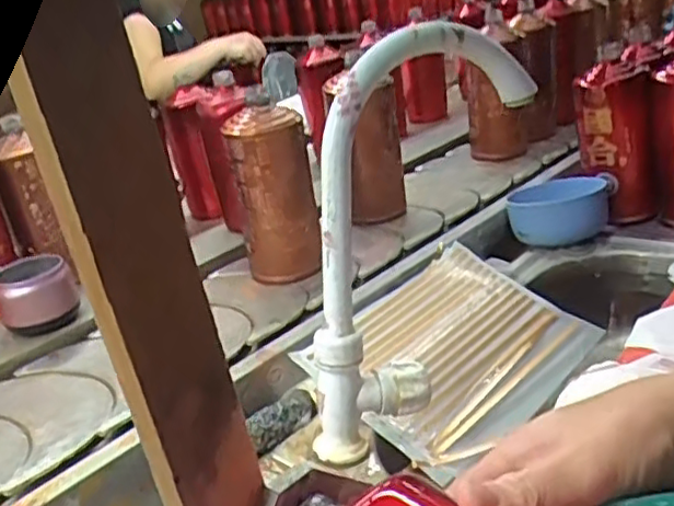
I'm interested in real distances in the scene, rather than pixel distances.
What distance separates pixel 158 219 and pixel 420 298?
40.9cm

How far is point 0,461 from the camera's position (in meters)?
0.534

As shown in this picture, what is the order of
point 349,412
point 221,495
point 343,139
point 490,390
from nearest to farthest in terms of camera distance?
1. point 221,495
2. point 343,139
3. point 349,412
4. point 490,390

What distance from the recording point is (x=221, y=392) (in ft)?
0.962

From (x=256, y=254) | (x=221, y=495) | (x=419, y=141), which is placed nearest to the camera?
(x=221, y=495)

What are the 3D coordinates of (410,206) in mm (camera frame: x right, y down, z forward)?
(88, -55, 856)

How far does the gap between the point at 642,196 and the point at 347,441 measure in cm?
46.5

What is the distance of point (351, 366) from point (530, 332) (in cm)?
25.3

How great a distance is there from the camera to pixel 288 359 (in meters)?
0.590

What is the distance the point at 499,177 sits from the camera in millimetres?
855

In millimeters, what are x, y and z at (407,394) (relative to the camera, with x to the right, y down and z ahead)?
(50, 101, 510)

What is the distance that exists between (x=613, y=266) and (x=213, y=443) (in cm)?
56.9

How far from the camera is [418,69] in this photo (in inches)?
39.18

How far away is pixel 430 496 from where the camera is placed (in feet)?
0.965

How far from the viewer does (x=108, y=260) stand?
250mm

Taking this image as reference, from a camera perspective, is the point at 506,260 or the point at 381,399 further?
the point at 506,260

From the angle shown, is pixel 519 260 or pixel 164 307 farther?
pixel 519 260

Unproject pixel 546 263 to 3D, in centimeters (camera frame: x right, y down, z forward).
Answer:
(21.8, 1.1, 74.5)

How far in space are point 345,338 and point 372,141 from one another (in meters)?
0.341

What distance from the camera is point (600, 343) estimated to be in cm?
68.8

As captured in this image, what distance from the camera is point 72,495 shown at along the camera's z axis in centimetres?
48.5

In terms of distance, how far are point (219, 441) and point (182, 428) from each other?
21 millimetres

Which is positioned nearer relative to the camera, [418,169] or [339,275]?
[339,275]
